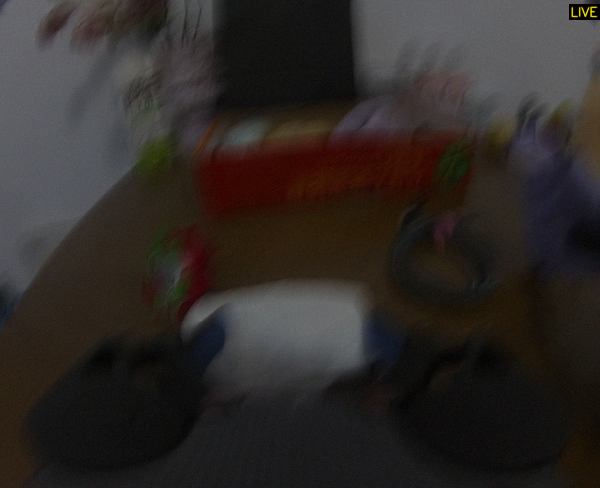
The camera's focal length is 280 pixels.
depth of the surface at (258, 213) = 28.8 centimetres.
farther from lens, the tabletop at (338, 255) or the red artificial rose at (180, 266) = The tabletop.
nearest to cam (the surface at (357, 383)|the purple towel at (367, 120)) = The surface at (357, 383).
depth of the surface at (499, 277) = 18.8 centimetres.
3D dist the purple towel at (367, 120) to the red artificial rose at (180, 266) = 31.3 centimetres.
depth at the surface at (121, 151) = 58.8 centimetres.
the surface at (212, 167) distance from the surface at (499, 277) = 27.3 centimetres.
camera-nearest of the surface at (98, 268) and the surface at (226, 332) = The surface at (226, 332).
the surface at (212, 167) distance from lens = 24.6 centimetres.
